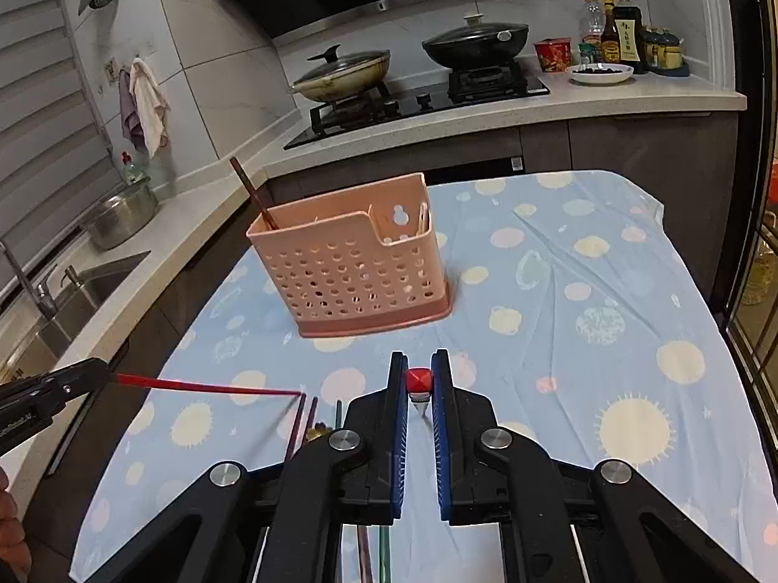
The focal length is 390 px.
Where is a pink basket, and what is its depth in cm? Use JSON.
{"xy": [351, 260], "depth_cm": 37.0}
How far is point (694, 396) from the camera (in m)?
0.255
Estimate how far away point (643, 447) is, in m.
0.239
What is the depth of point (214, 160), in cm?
97.3
